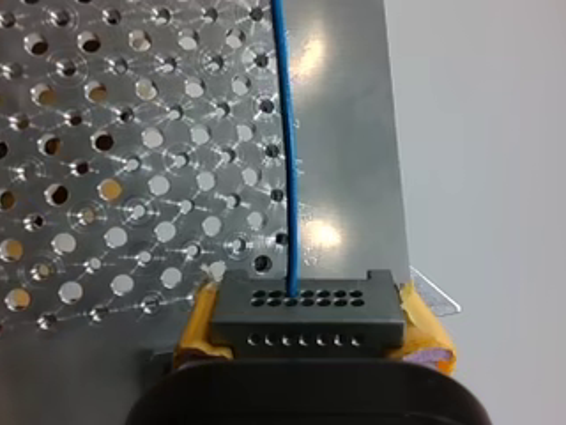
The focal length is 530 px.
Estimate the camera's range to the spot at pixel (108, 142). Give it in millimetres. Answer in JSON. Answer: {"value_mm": 223}
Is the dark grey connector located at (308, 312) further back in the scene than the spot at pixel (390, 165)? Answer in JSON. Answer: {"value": false}
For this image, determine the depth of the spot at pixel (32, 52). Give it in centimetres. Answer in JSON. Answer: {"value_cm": 21.8}
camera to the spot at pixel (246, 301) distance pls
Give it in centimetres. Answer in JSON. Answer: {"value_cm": 11.6}
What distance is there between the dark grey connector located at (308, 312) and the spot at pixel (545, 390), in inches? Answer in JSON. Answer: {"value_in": 9.6}
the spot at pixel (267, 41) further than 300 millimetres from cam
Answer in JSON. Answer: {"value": false}
